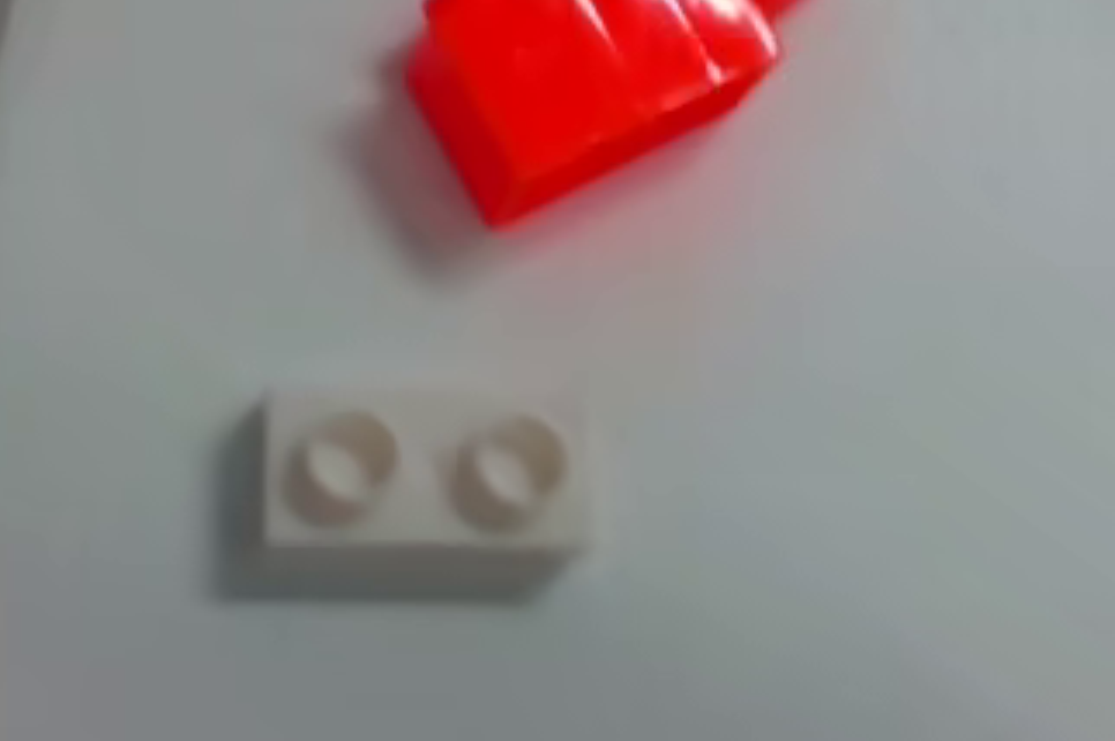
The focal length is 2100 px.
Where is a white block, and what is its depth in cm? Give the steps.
Pixel: (365, 469)
Endpoints: (264, 466), (593, 475)
Size in the image = √((593 - 264)² + (475 - 466)²) = 329 px
Physical size ≈ 3.1 cm
Distance = focal length × physical size / size in the image = 2100 × 3.1 / 329 = 19.8 cm
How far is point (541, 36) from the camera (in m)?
0.208
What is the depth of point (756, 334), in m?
0.218
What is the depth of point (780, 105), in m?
0.225
